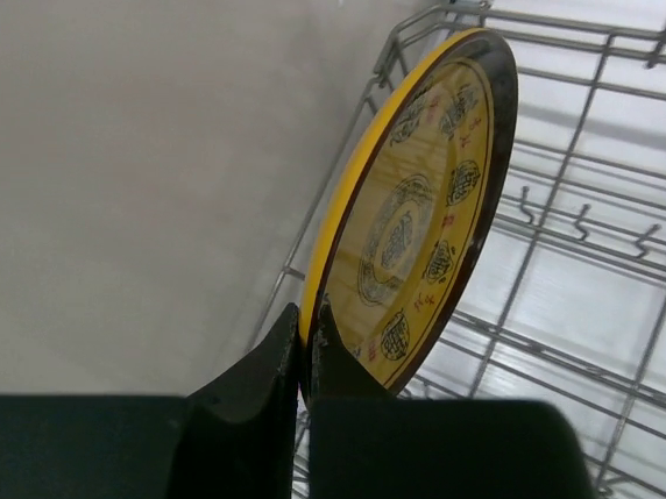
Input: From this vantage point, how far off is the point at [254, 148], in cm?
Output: 30.5 cm
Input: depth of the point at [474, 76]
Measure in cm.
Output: 16.9 cm
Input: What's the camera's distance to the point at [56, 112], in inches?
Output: 7.1 in
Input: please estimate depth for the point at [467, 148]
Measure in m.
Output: 0.197 m
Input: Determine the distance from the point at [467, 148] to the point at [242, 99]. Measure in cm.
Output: 14.6 cm
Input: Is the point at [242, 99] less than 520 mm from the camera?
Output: yes
